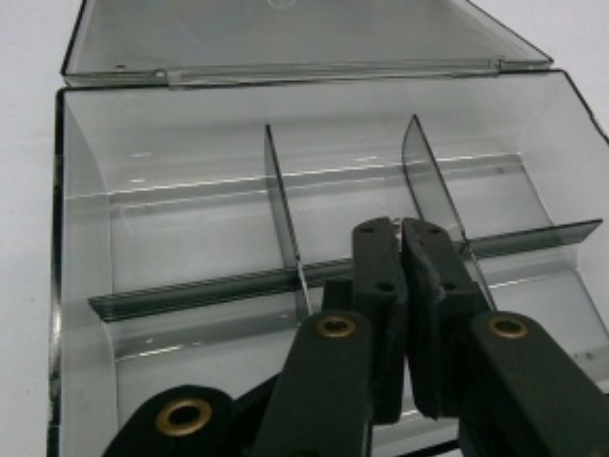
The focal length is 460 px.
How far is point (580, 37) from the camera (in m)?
0.276
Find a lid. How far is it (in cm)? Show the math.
Position in the image: (187, 43)
Edges: (70, 43), (527, 43)
Size in the image = 527 − 70 = 457 px
Physical size ≈ 18.1 cm
Distance from the camera = focal length × physical size / size in the image = 460 × 18.1 / 457 = 18.2 cm
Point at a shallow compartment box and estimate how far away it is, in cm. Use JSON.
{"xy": [225, 178], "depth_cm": 17.8}
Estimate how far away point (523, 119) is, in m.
0.205
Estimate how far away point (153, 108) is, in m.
0.149
